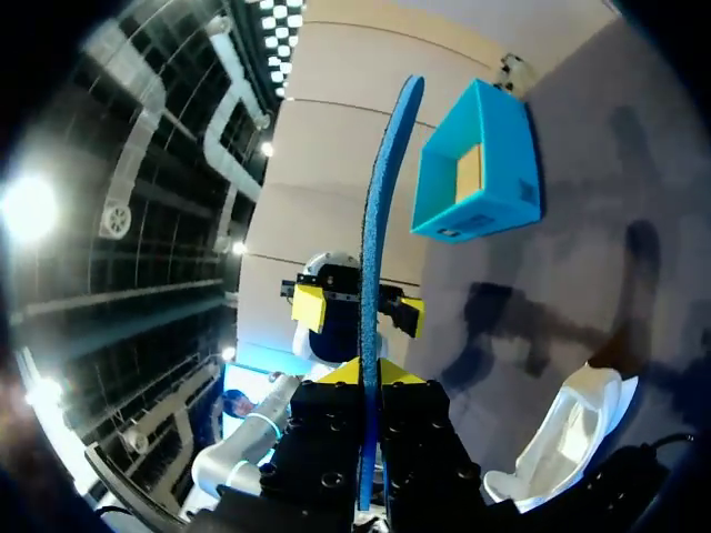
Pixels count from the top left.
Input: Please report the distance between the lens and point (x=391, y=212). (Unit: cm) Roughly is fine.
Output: 188
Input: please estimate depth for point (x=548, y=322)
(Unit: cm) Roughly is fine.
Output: 29
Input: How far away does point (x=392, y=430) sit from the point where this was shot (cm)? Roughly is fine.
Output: 7
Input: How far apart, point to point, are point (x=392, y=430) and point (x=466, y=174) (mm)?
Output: 730
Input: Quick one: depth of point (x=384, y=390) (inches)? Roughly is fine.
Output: 3
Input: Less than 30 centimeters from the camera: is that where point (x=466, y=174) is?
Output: no
